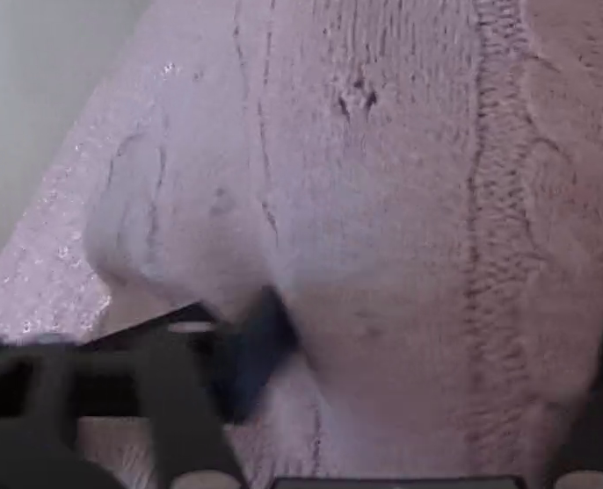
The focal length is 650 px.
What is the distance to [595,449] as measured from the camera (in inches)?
2.52

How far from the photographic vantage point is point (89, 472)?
0.063 m

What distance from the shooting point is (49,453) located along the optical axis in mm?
65

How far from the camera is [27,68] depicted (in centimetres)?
170.8

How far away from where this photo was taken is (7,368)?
83 mm

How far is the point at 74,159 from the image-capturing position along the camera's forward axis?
753 mm

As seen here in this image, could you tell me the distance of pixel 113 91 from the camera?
79.3 cm
